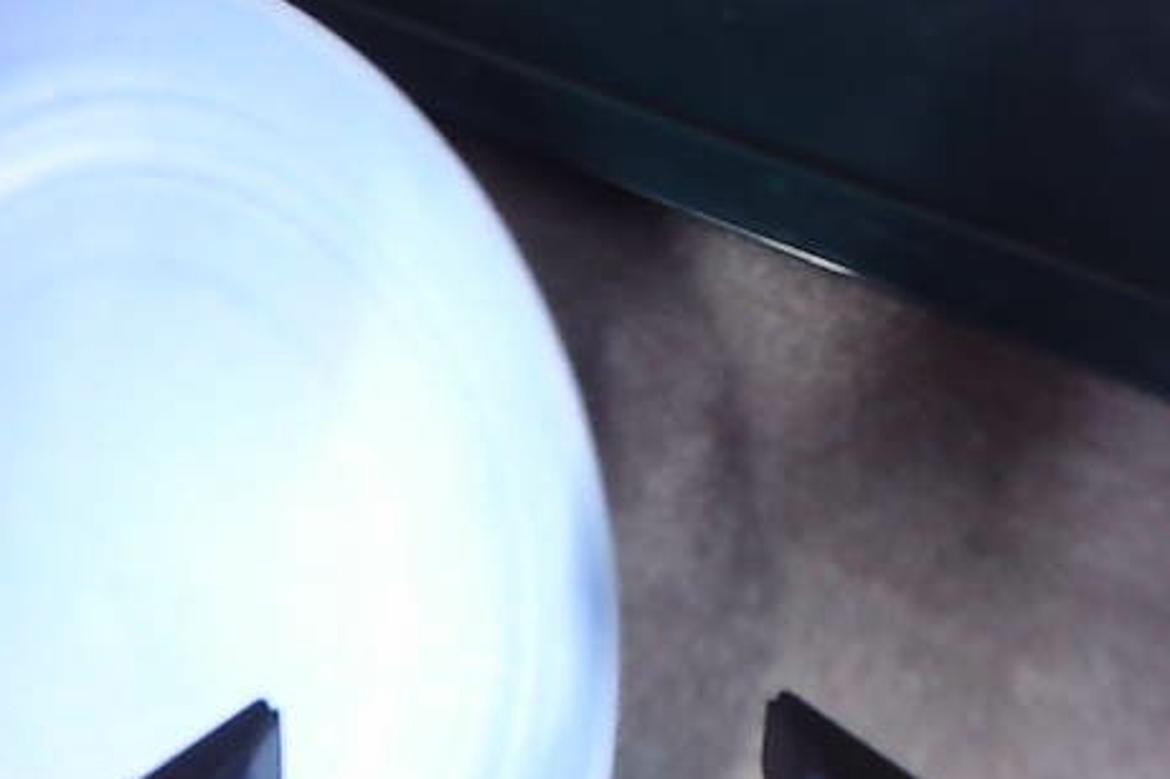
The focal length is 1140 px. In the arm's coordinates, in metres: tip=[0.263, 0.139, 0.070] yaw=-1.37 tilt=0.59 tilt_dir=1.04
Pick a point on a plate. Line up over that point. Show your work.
Plate: pixel (135, 399)
Going straight down, the gripper lands at: (611, 695)
Offset right in the image ≈ -0.092 m
Offset up in the image ≈ 0.040 m
Image right, in the arm's axes = (cos(yaw), sin(yaw)) = (cos(-1.37), sin(-1.37)) = (0.199, -0.980)
Image up, in the arm's axes = (-sin(yaw), cos(yaw)) = (0.980, 0.199)
Move = offset right · image right + offset up · image up = -0.092 · (0.199, -0.980) + 0.040 · (0.980, 0.199) = (0.021, 0.098) m
Goal = tip + move = (0.263, 0.139) + (0.021, 0.098) = (0.284, 0.237) m
Distance to move = √(0.021² + 0.098²) = 0.100 m
Already lined up (within 0.02 m)? 0.100 ≥ 0.02, so no
